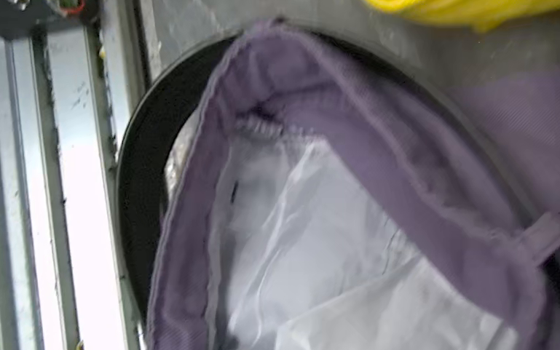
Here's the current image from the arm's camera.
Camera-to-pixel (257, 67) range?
21.0 cm
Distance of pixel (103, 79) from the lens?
30.2 cm
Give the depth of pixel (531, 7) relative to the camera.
21.4 cm
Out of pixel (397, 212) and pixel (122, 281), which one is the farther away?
Pixel (122, 281)
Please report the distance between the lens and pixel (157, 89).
24.8 cm
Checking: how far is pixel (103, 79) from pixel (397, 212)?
19.2 cm
